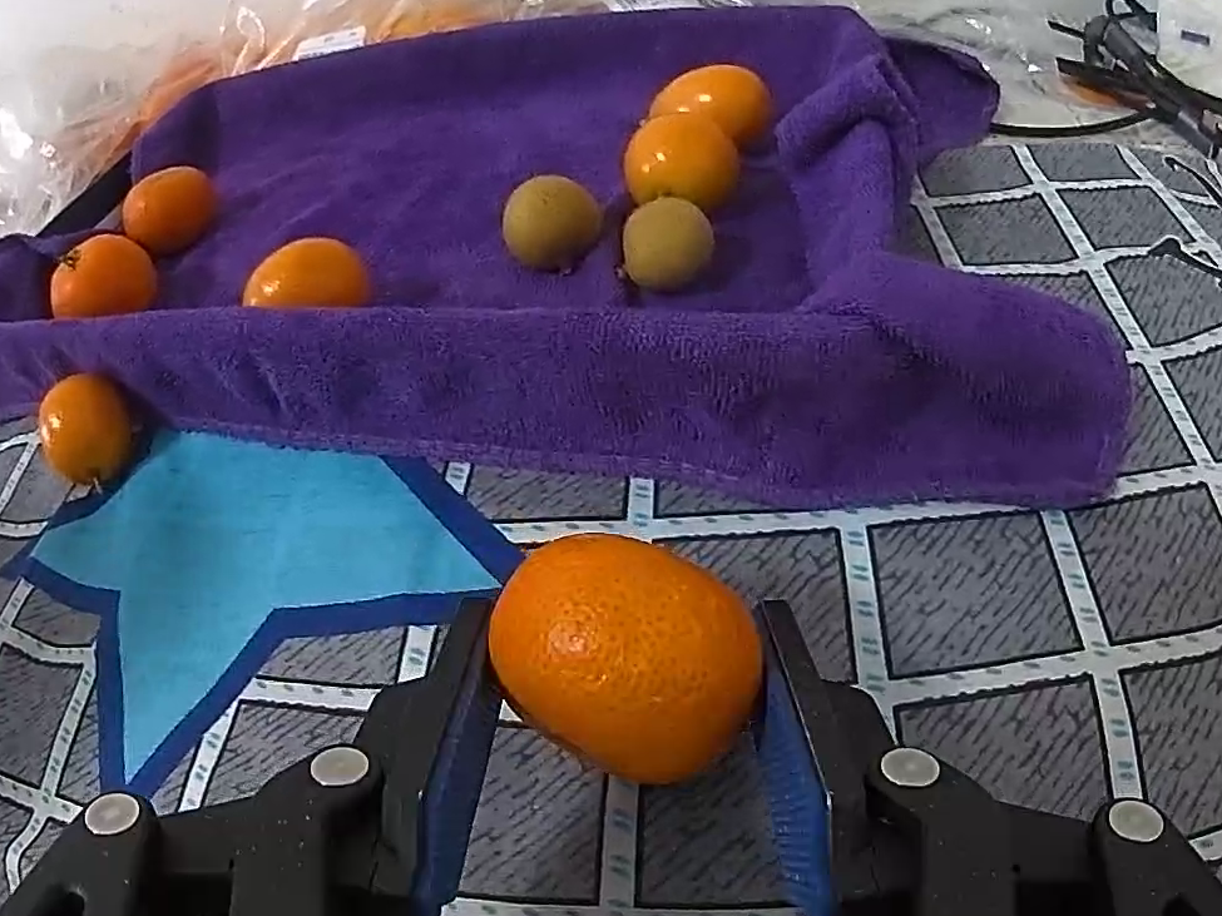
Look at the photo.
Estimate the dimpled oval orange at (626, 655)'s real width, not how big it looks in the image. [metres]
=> Close to 0.037 metres.
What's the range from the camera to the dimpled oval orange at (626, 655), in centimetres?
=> Depth: 9.4 centimetres.
